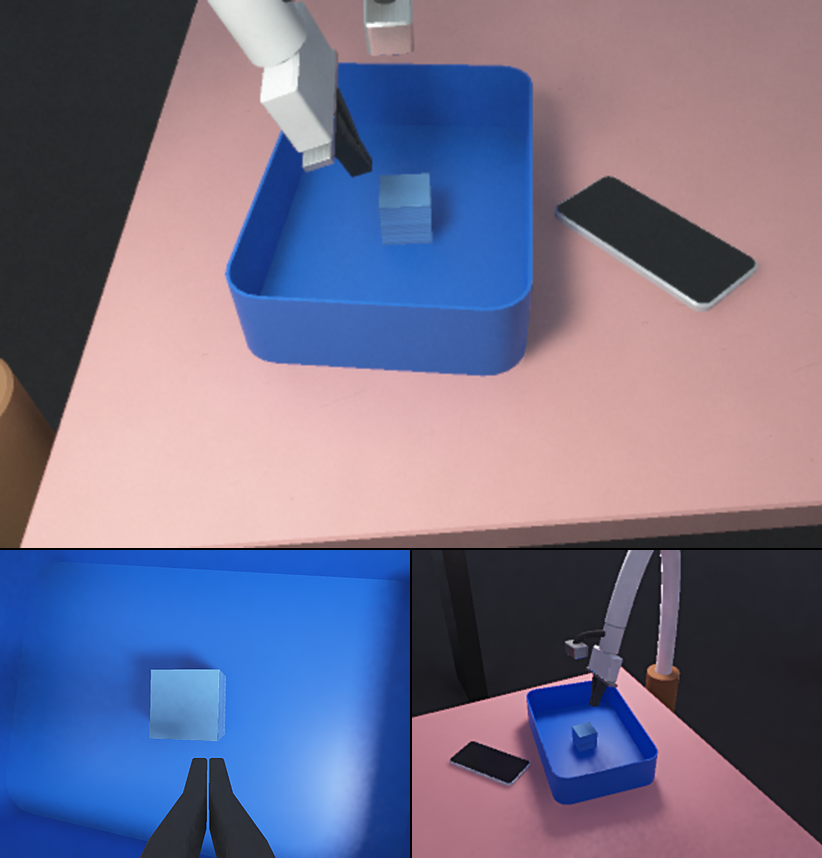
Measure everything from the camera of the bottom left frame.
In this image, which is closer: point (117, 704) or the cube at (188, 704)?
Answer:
Pretty sure it's the cube at (188, 704).
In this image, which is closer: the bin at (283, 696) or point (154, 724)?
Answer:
Pretty sure it's point (154, 724).
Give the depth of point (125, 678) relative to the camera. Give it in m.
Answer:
0.209 m from the camera.
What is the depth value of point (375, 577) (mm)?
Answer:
Somewhere near 178 mm.
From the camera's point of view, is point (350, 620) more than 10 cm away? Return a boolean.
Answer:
true
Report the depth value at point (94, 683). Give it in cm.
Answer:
It's roughly 21.4 cm from the lens.
